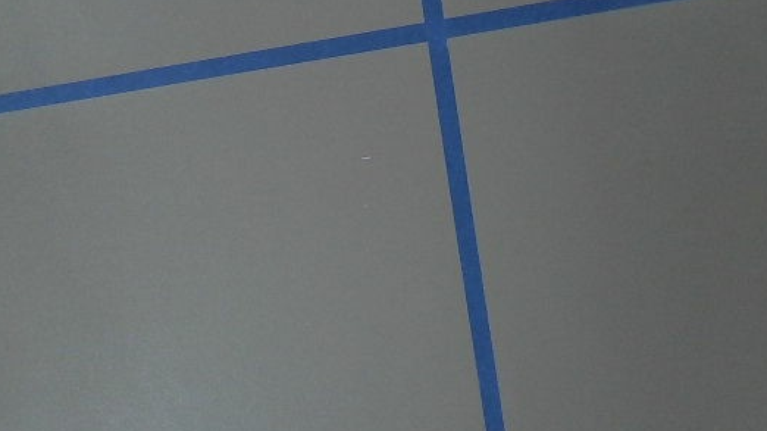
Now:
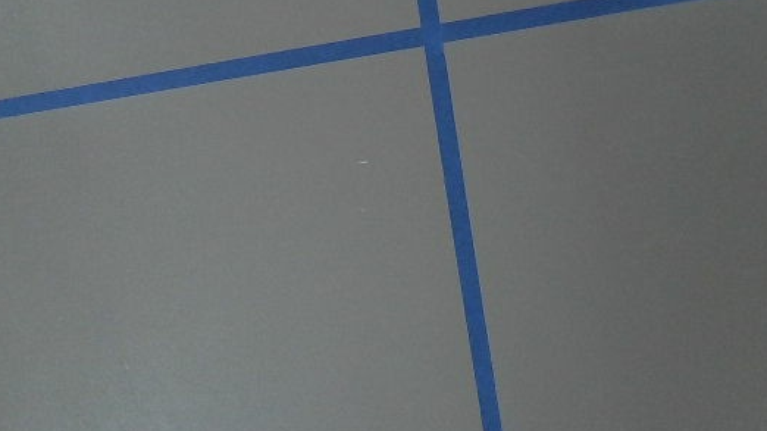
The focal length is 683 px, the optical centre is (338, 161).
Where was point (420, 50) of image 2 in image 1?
[424, 46]
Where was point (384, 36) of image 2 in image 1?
[387, 31]
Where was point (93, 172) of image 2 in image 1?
[94, 168]
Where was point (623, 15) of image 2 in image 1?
[628, 11]
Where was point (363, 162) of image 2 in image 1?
[366, 158]
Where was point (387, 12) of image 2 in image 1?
[390, 7]
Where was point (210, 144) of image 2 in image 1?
[212, 140]
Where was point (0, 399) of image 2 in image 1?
[1, 395]
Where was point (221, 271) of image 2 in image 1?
[222, 267]
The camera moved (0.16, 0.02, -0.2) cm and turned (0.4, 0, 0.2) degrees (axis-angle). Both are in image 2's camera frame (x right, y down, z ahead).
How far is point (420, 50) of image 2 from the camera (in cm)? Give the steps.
Same point in image 1: (424, 46)
Lens distortion: small
Without the rotation = (424, 46) rotated by (-0.4, 0, -0.2) degrees = (424, 51)
Shift in x = 424 - 420 = 4 px, too small to triangulate
Depth ~ 35.8 cm
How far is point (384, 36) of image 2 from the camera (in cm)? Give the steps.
Same point in image 1: (387, 31)
Lens distortion: small
Without the rotation = (387, 31) rotated by (-0.4, 0, -0.2) degrees = (386, 36)
Shift in x = 386 - 384 = 2 px, too small to triangulate
Depth ~ 35.9 cm
